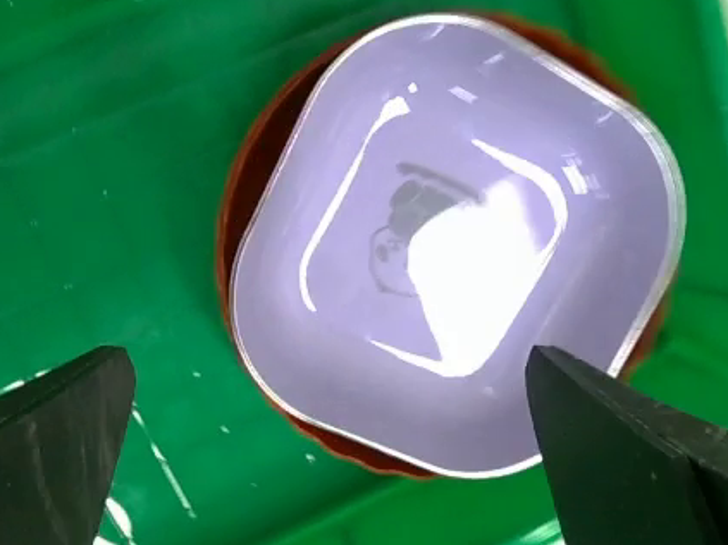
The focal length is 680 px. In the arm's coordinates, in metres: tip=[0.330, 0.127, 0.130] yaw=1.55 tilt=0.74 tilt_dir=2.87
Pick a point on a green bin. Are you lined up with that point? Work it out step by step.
Green bin: at (28, 100)
Where the gripper would land, going straight down: (277, 286)
Offset right in the image ≈ -0.083 m
Offset up in the image ≈ 0.065 m
Image right, in the arm's axes = (cos(yaw), sin(yaw)) = (cos(1.55), sin(1.55)) = (0.021, 1.000)
Image up, in the arm's axes = (-sin(yaw), cos(yaw)) = (-1.000, 0.021)
Move = offset right * image right + offset up * image up = -0.083 * (0.021, 1.000) + 0.065 * (-1.000, 0.021) = (-0.067, -0.082) m
Goal = tip + move = (0.330, 0.127) + (-0.067, -0.082) = (0.263, 0.045) m
Distance to move = sqrt((-0.067)^2 + (-0.082)^2) = 0.106 m
Lined up (within 0.02 m)? 0.106 >= 0.02, so no
